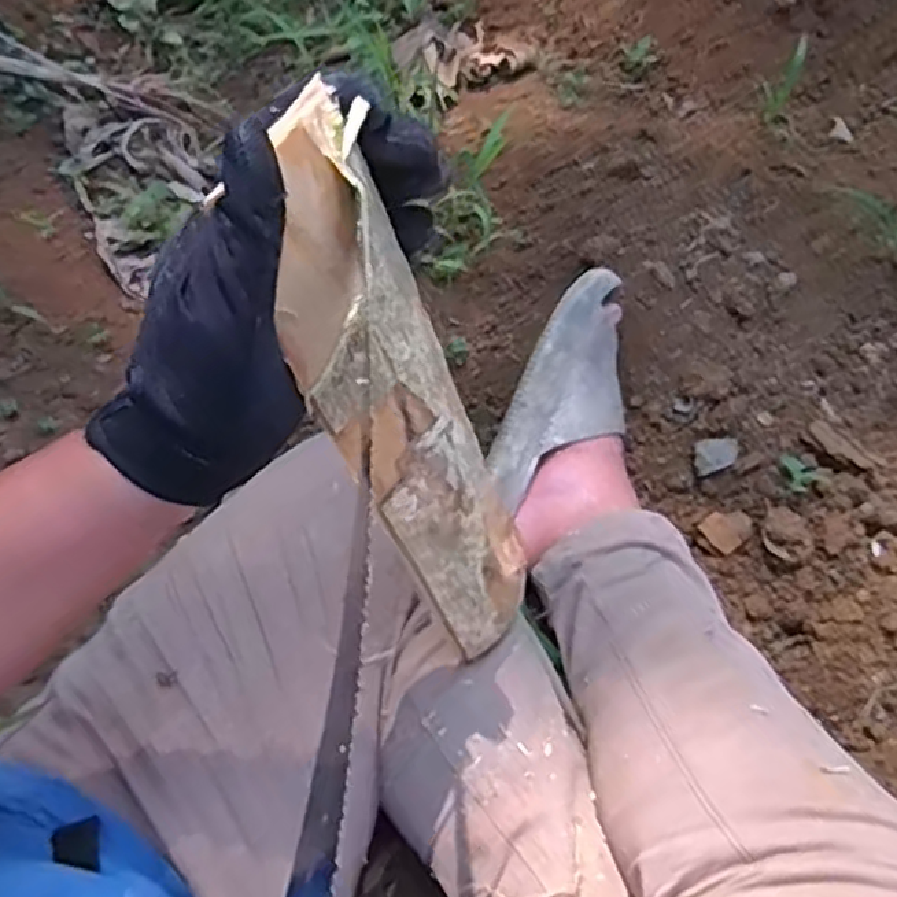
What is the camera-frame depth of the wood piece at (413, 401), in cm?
46.3
